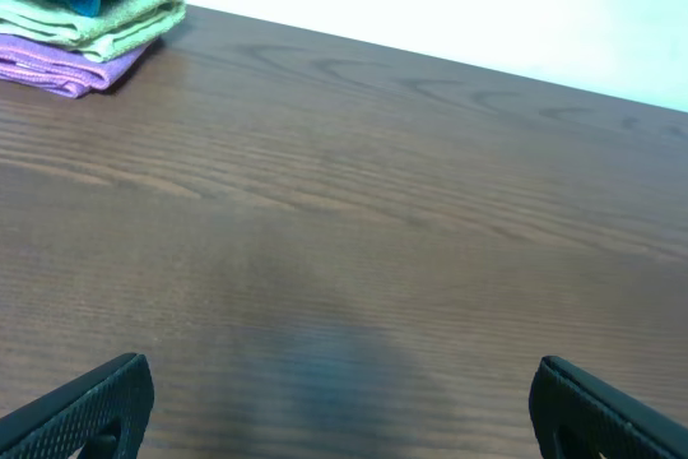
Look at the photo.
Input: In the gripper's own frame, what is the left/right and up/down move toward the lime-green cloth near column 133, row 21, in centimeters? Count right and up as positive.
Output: [-19.4, 7.9]
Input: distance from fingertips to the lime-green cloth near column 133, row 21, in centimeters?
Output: 41.8
